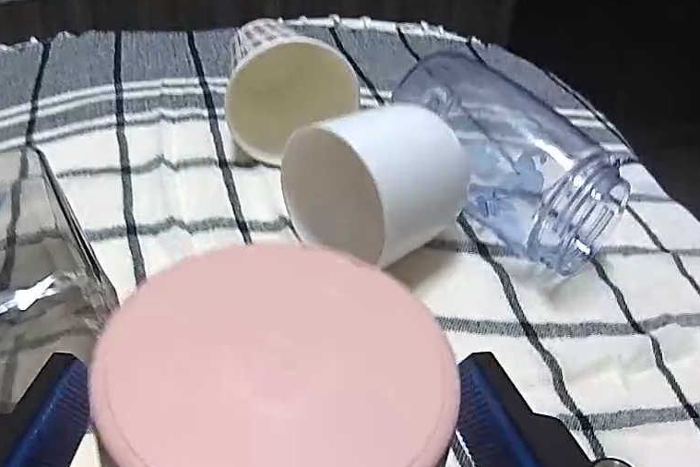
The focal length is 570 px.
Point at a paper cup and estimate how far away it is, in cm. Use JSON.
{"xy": [288, 102], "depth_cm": 30.2}
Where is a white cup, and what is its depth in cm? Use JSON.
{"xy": [375, 181], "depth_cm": 21.0}
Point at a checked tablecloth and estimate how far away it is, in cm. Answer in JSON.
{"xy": [601, 416], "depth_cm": 18.7}
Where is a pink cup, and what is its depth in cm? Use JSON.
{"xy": [274, 453], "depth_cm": 7.3}
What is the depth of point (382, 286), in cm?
9.8
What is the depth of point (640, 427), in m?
0.181
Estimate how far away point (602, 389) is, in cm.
19.8
